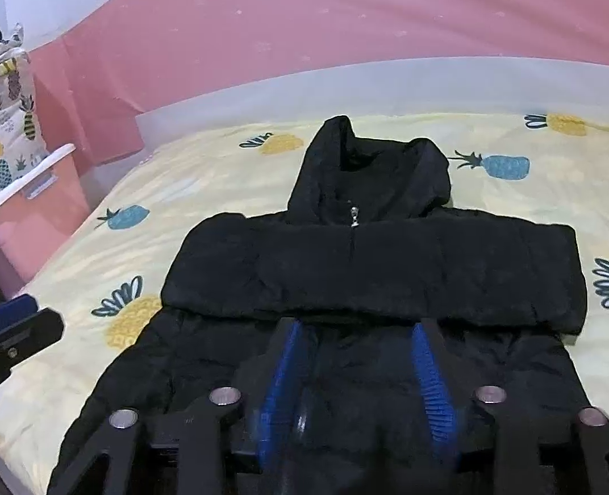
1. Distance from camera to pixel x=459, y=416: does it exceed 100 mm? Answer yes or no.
no
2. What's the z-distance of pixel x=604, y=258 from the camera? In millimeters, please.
About 350 mm.
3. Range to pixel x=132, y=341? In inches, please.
Around 16.2 in.
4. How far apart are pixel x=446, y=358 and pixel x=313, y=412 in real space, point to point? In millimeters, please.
About 206 mm, straight-line.
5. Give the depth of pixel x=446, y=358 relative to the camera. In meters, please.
It's roughly 0.087 m from the lens.
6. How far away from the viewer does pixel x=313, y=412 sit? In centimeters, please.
26.1 cm from the camera.
